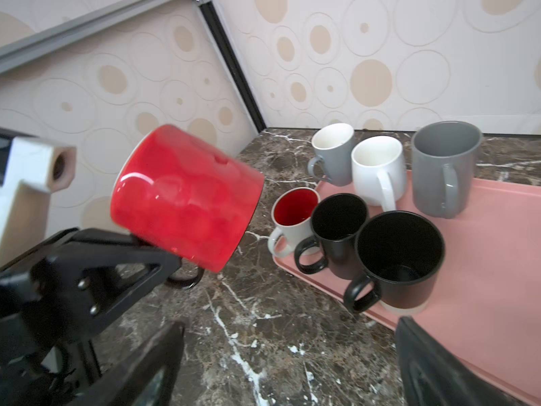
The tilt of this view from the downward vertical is 52°.
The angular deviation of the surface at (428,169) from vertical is 3°.
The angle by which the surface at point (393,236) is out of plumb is 9°.
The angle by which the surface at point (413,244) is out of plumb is 7°.
